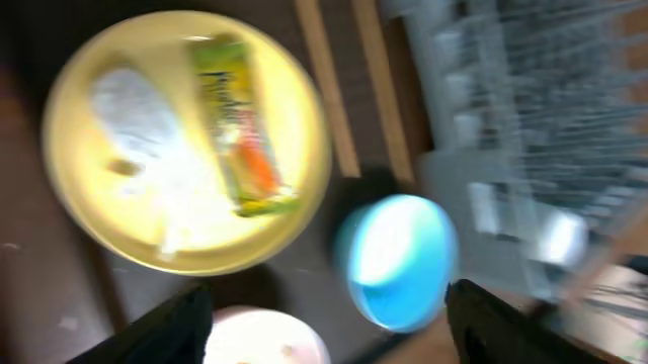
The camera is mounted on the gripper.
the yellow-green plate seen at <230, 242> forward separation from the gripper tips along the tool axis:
14.1 cm.
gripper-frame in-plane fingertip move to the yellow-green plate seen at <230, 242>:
Left: 7.5 cm and down: 8.4 cm.
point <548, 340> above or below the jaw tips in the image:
Below.
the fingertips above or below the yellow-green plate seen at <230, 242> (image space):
Below.
